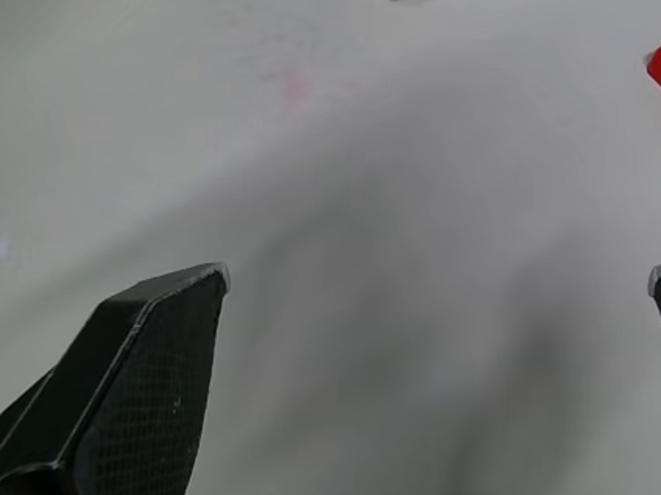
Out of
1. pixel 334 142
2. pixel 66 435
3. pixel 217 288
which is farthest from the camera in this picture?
pixel 334 142

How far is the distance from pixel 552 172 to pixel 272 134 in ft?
0.285

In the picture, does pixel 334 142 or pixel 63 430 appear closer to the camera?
pixel 63 430

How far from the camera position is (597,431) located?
0.144m

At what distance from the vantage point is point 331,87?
0.664ft

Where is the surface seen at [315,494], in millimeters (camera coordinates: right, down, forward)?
(-3, 56, 140)

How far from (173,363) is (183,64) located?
14.8 centimetres

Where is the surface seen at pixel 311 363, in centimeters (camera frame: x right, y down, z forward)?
(-0.4, 2.9, 15.3)

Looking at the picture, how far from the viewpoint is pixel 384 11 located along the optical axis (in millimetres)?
221

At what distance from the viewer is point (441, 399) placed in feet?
0.496

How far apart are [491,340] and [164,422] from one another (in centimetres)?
10.3

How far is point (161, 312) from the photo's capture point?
0.256 ft

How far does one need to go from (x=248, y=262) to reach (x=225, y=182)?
28 millimetres

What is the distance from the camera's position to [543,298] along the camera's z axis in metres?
0.163

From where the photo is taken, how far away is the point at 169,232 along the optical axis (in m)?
0.171

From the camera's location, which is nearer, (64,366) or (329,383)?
(64,366)

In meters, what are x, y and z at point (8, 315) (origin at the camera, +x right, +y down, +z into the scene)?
(-0.082, 0.017, 0.166)

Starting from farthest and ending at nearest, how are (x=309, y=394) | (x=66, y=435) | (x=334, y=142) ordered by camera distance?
(x=334, y=142) → (x=309, y=394) → (x=66, y=435)

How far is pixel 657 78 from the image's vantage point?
201 millimetres

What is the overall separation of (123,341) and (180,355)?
0.013 meters

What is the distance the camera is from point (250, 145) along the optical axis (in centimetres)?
18.8

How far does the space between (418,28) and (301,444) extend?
0.148 metres

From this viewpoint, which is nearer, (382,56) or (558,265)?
(558,265)
